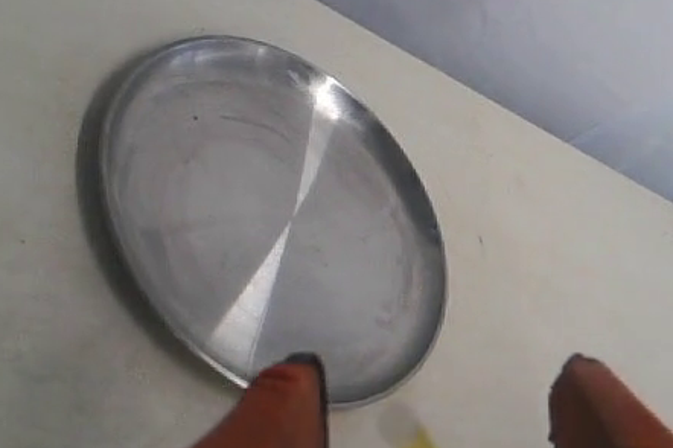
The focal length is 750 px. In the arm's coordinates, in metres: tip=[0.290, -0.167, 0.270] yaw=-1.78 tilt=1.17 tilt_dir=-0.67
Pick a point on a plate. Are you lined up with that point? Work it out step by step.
Plate: pixel (274, 223)
Going straight down, the gripper lands: below the picture
Error right in the picture: about 0.128 m
Error up in the picture: about 0.221 m
Picture right, in the arm's axes = (cos(yaw), sin(yaw)) = (cos(-1.78), sin(-1.78)) = (-0.208, -0.978)
Picture up, in the arm's axes = (-sin(yaw), cos(yaw)) = (0.978, -0.208)
Move = error right * picture right + error up * picture up = 0.128 * (-0.208, -0.978) + 0.221 * (0.978, -0.208) = (0.190, -0.171) m
New position = tip + move = (0.290, -0.167) + (0.190, -0.171) = (0.480, -0.338) m
Distance to move = sqrt(0.190^2 + (-0.171)^2) = 0.256 m
Lined up (within 0.02 m)? 0.256 >= 0.02, so no
